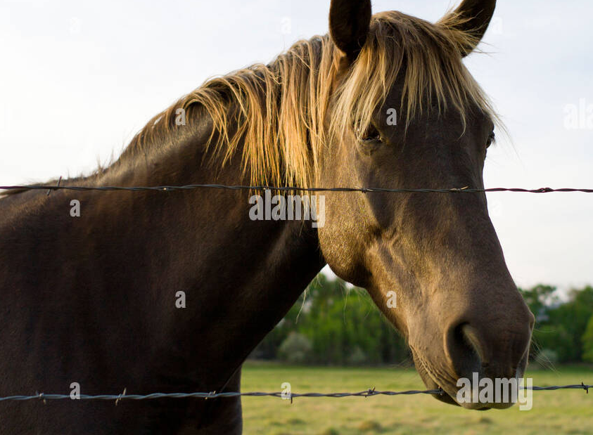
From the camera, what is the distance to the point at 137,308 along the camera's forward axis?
2517 mm

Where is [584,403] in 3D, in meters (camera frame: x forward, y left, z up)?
(24.37, -11.73, -7.55)

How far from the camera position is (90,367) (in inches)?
94.3

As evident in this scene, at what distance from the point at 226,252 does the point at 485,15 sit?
162 cm

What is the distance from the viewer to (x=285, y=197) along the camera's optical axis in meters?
2.52

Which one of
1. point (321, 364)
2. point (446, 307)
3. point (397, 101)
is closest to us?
point (446, 307)

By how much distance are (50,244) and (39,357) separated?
529 mm

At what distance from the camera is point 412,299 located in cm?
210

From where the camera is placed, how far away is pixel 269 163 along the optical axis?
2567 mm

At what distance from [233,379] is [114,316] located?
702 mm

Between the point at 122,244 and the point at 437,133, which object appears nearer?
the point at 437,133

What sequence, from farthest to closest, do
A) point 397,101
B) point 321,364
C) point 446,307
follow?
point 321,364
point 397,101
point 446,307

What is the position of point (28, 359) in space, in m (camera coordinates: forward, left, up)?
(2.32, 1.05, -0.56)

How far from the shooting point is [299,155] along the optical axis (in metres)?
2.49

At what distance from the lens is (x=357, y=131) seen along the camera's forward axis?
229 centimetres

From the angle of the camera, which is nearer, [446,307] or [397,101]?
[446,307]

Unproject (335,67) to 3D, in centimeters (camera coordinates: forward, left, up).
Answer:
(252, -16, 62)

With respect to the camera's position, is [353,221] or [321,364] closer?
[353,221]

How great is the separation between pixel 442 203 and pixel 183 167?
119cm

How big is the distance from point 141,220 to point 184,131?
47cm

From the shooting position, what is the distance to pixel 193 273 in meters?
2.49

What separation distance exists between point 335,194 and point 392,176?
9.9 inches

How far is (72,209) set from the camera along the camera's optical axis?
272cm
